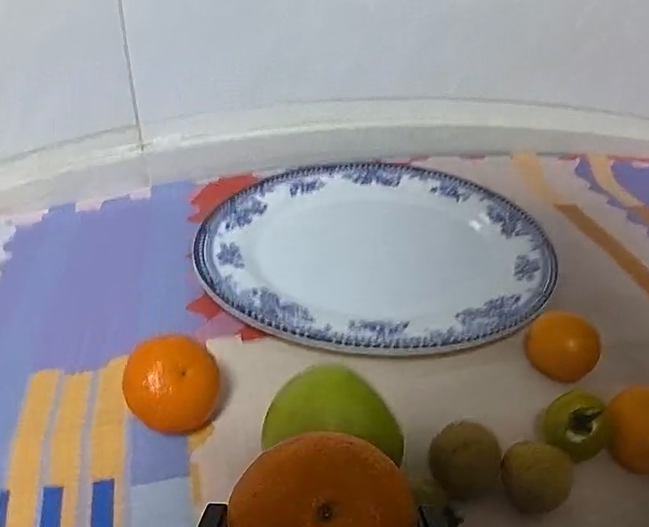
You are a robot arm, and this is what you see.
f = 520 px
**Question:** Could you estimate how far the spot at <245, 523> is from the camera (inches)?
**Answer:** 3.4 in

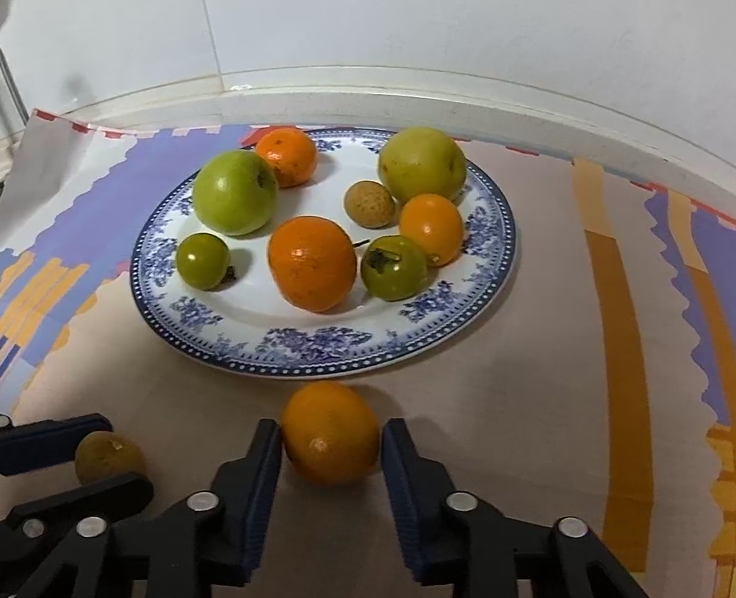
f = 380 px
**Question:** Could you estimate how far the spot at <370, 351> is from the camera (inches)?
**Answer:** 5.5 in

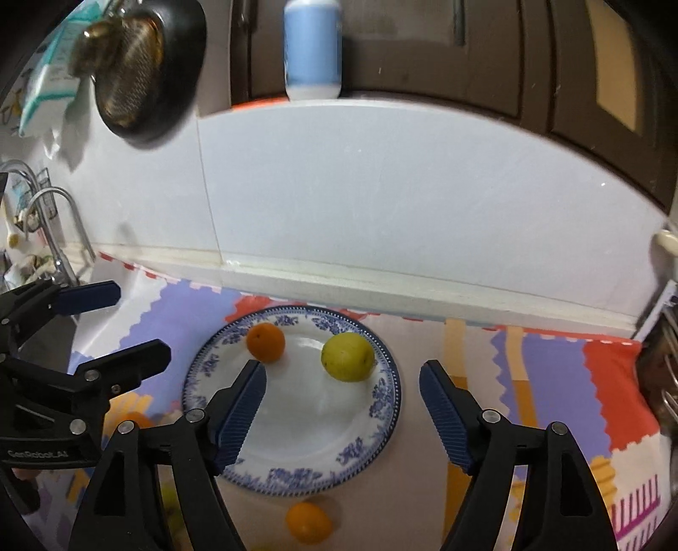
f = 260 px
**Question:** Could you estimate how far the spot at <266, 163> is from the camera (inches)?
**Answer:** 9.5 in

